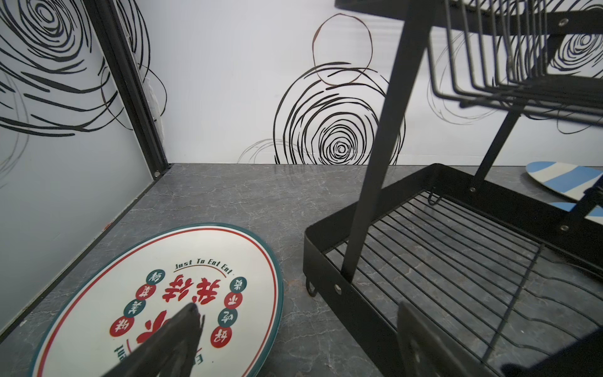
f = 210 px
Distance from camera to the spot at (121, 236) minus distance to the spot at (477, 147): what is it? -21.3 cm
